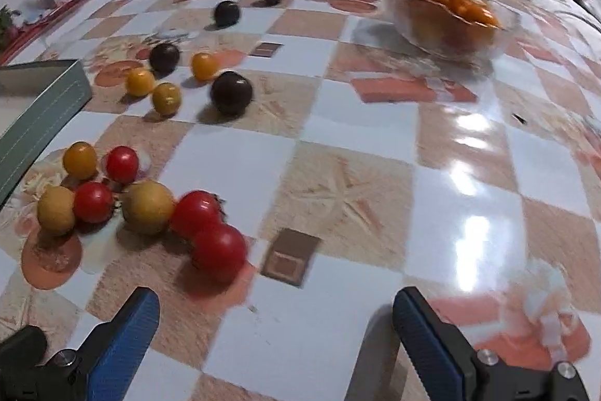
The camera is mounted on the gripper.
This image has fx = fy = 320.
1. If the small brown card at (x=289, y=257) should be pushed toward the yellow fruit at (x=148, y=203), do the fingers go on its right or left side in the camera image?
right
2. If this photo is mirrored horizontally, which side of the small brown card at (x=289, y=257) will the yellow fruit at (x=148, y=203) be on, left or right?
right
